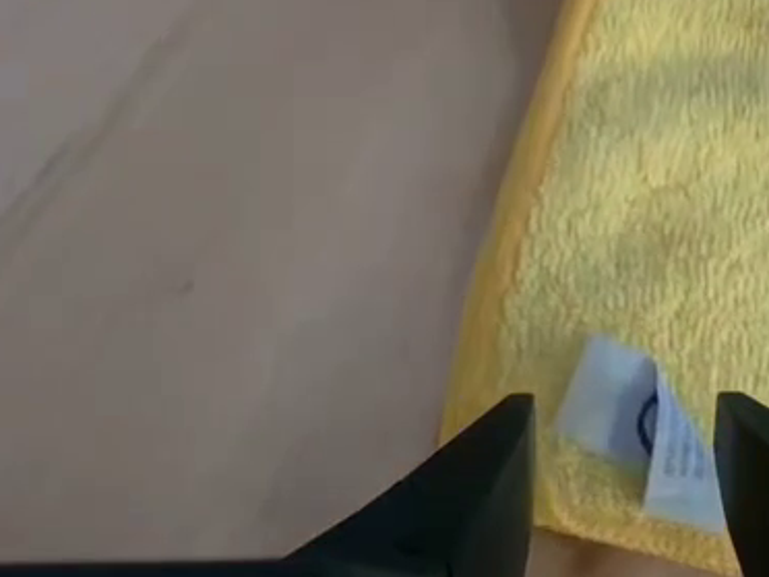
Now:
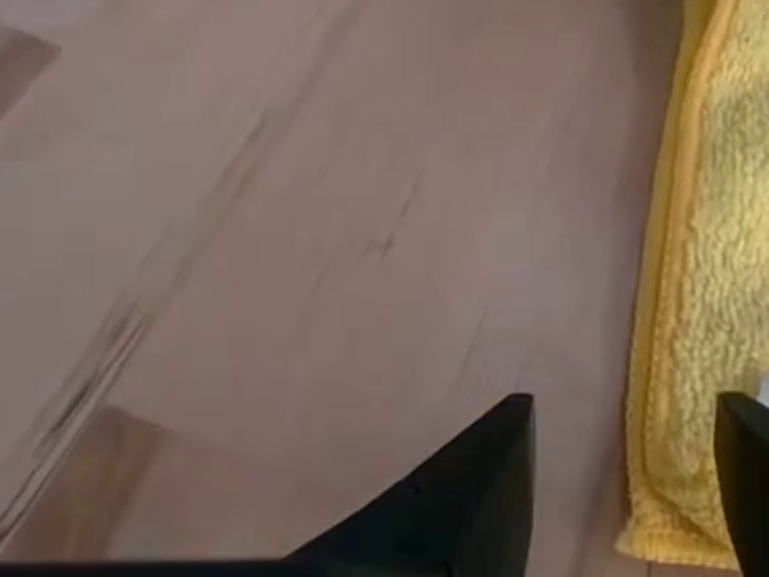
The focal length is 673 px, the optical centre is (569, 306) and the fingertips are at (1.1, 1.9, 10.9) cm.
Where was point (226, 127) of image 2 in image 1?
[14, 158]
